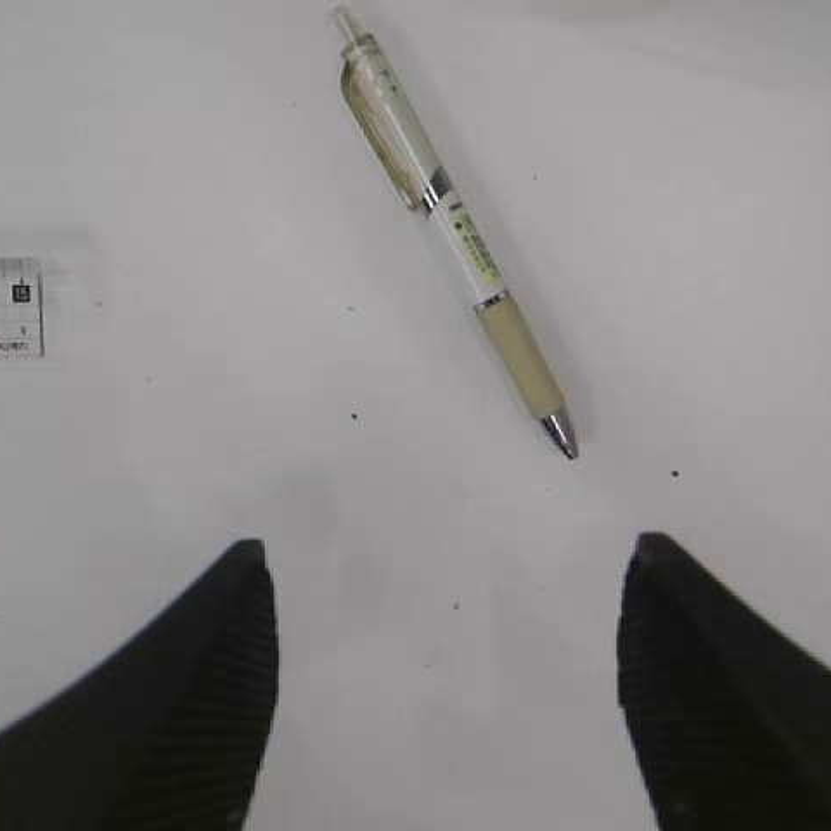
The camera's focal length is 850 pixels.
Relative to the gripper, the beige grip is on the right.
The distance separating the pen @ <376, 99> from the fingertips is 0.16 m.
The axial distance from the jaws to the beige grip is 0.14 m.
